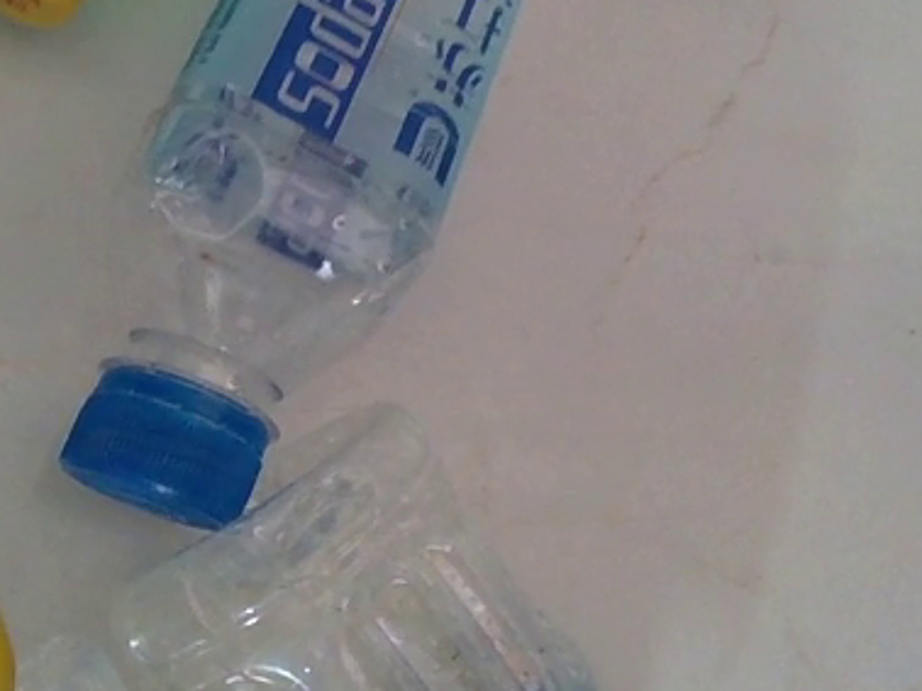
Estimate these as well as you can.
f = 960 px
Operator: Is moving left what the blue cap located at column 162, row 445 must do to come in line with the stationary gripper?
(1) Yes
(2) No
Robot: (2)
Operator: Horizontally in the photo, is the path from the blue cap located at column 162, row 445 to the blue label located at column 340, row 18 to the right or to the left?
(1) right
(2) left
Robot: (1)
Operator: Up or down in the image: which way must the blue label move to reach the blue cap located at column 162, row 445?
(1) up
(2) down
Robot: (2)
